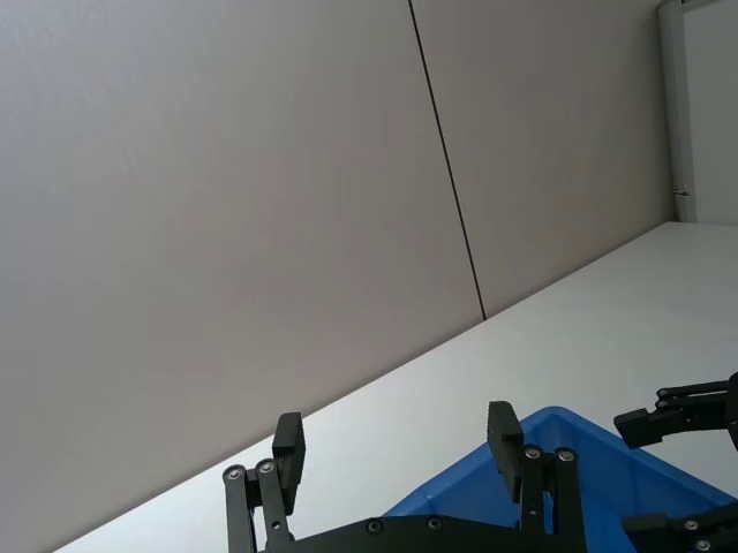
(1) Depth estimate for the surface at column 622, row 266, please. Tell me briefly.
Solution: The distance between the lens and the surface at column 622, row 266 is 67.9 centimeters.
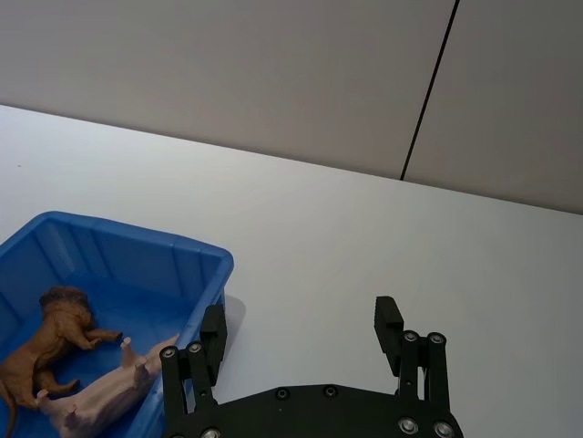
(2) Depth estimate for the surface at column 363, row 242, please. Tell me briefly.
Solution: The distance between the lens and the surface at column 363, row 242 is 40.7 centimeters.
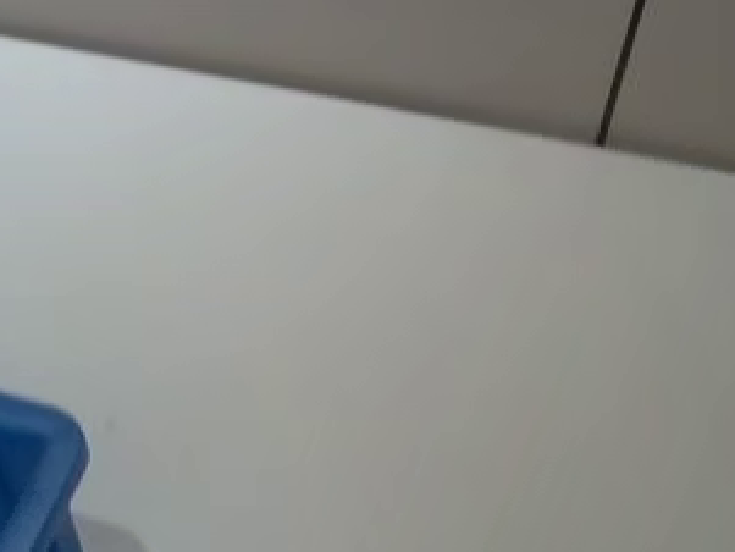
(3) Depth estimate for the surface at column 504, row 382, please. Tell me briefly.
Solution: The distance between the lens and the surface at column 504, row 382 is 37.1 centimeters.
